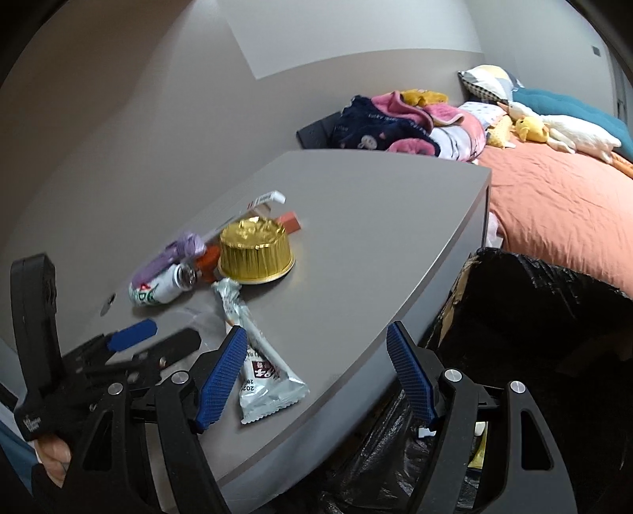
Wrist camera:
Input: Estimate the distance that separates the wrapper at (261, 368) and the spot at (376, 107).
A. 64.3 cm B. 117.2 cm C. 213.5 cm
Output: A. 64.3 cm
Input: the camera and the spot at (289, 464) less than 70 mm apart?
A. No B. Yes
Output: A. No
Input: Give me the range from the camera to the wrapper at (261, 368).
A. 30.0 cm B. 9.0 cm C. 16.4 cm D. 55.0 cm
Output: C. 16.4 cm
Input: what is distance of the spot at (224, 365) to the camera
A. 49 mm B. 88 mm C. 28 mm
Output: B. 88 mm
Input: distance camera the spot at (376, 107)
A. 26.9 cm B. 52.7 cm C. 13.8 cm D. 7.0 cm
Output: B. 52.7 cm
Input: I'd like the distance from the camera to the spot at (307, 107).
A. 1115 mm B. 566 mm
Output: B. 566 mm
